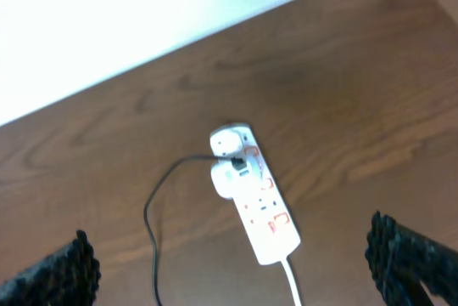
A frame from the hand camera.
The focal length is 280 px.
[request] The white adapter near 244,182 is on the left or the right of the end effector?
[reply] right
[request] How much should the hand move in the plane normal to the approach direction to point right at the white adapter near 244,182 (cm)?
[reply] 2.9 to the right and 12.6 down
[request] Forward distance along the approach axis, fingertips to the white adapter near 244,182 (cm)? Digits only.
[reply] 25.8
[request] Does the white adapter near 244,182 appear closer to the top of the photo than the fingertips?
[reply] yes
